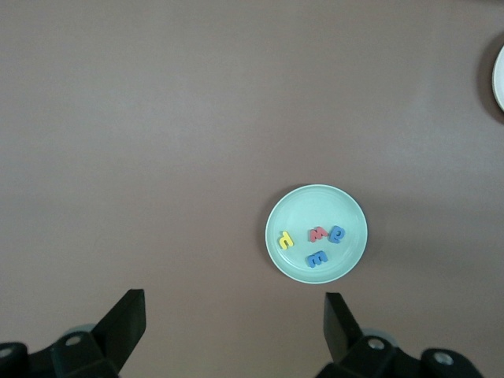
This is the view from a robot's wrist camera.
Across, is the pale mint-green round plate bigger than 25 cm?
no
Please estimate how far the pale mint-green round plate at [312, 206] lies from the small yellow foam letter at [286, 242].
A straight line from the pale mint-green round plate at [312, 206] to the small yellow foam letter at [286, 242] would be 8.8 cm long.
